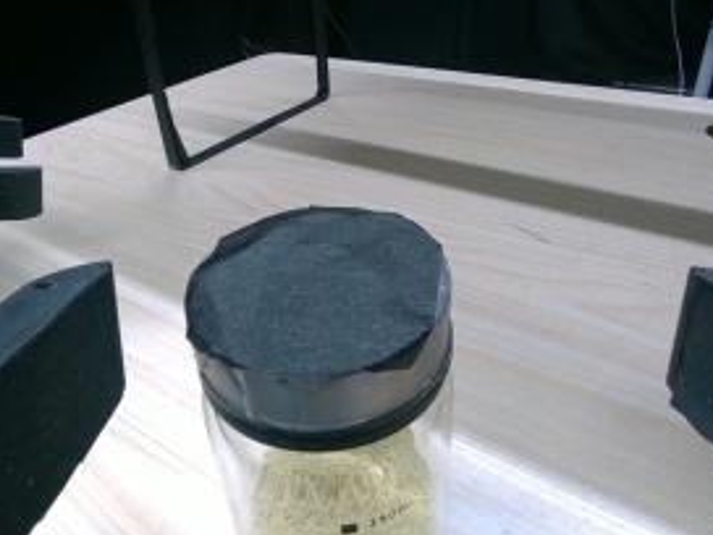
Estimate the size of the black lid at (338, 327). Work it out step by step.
True size ≈ 4.9 cm
Edge pixels: (190, 327), (449, 327)
Apparent size = 449 - 190 = 259 px
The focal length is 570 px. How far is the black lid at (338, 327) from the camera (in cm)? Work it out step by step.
Distance = focal length * true size / apparent size = 570 * 4.9 / 259 = 10.8 cm
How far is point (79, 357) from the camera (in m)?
0.077
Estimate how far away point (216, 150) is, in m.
0.467
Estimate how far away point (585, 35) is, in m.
2.139
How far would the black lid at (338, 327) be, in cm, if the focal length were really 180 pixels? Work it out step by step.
Distance = focal length * true size / apparent size = 180 * 4.9 / 259 = 3.4 cm
